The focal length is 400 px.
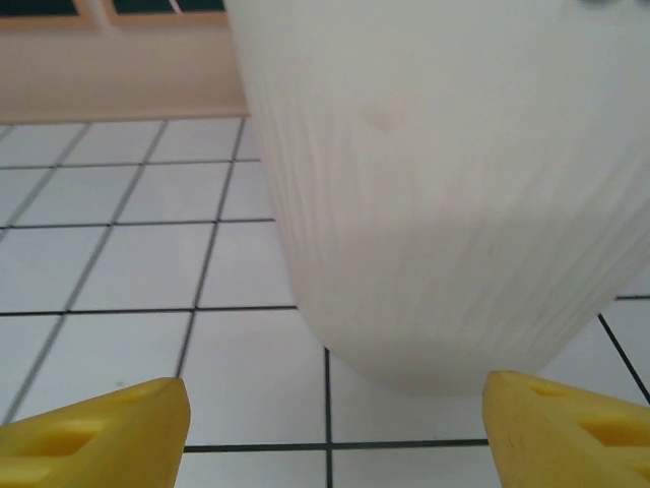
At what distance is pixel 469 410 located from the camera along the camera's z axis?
0.806ft

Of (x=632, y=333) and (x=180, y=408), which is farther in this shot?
(x=632, y=333)

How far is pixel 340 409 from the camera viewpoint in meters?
0.248

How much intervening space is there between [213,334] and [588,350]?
26.1 centimetres

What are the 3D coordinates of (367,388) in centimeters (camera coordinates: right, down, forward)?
(2.7, 9.0, 25.7)

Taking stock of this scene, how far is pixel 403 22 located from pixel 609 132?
0.062 metres

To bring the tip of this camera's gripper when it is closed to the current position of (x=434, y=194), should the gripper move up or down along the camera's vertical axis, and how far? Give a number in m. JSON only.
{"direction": "up", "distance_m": 0.052}

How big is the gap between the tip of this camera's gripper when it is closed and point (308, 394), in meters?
0.173

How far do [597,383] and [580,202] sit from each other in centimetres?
19.2

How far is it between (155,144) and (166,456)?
1.491 ft

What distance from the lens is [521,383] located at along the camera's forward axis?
8.0 centimetres

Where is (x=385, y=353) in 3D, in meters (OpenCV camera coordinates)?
(0.034, 0.059, 0.225)

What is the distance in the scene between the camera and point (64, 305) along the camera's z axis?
1.013ft

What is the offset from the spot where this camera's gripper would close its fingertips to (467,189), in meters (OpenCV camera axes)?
(0.043, -0.053, 0.032)

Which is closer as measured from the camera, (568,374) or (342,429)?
(342,429)

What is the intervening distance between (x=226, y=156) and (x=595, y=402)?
1.414ft

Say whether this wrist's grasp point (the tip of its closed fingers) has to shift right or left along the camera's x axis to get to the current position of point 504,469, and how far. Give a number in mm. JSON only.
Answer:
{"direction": "right", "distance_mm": 36}

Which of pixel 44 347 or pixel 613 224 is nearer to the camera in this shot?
pixel 613 224

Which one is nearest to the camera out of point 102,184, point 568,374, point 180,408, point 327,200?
point 180,408

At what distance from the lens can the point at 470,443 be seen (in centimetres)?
23.2

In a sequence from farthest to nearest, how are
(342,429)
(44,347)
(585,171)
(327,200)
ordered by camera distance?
(44,347)
(342,429)
(327,200)
(585,171)

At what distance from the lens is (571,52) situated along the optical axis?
9.2 centimetres

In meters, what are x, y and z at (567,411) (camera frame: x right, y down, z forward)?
(0.042, 0.028, 0.069)

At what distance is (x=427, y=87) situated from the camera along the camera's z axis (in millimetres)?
104

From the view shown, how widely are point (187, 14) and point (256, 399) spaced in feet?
1.445

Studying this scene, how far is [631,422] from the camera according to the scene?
0.068m

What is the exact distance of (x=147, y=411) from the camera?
0.246ft
